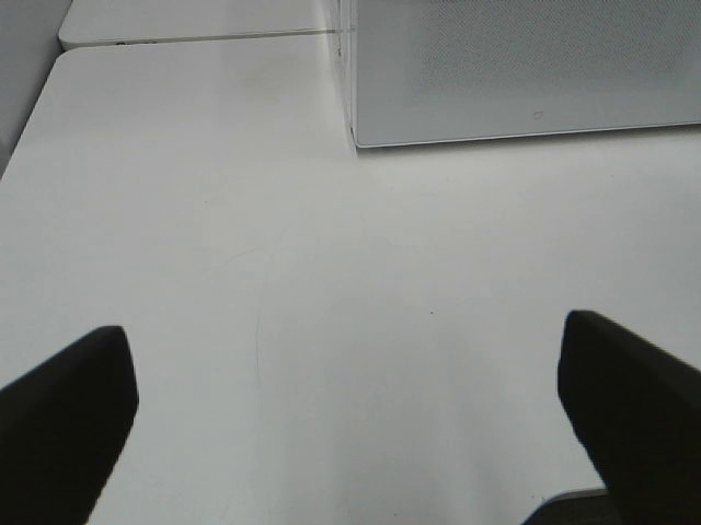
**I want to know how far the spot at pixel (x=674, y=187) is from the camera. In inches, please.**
approximately 19.7in

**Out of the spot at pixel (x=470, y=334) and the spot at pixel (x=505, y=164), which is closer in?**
the spot at pixel (x=470, y=334)

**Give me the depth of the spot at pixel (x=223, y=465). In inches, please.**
approximately 13.5in

